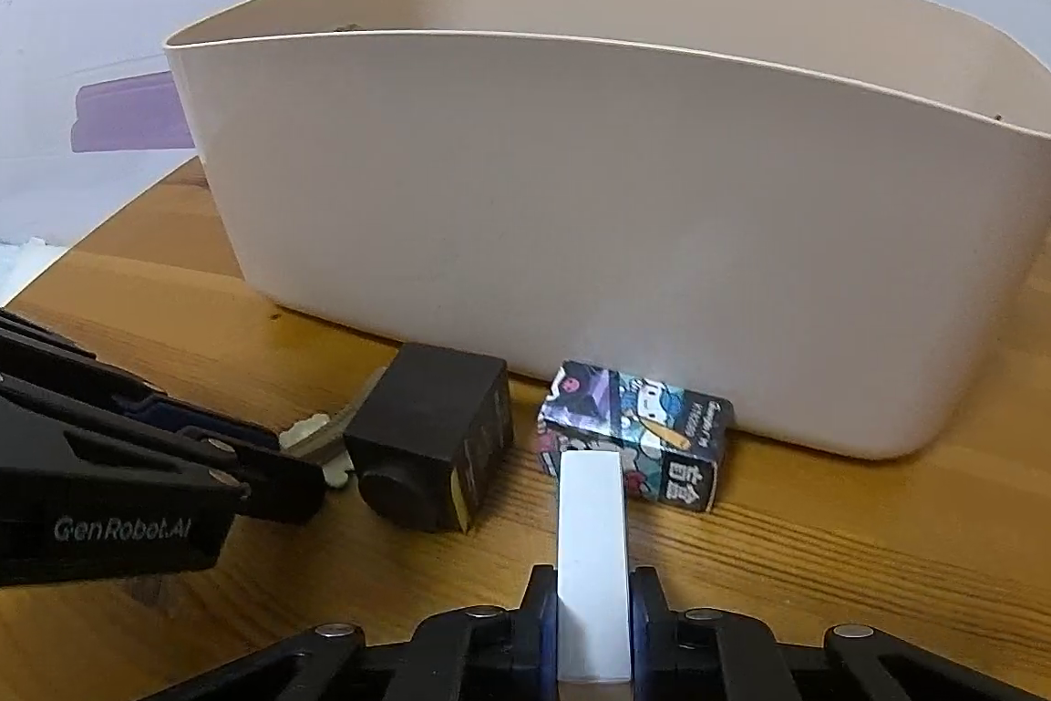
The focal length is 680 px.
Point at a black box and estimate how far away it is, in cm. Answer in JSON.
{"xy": [429, 436], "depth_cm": 17.2}
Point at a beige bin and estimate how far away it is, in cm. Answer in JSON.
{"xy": [779, 190], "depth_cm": 14.0}
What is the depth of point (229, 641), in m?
0.16
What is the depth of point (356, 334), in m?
0.25
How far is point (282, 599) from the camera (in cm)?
17.3
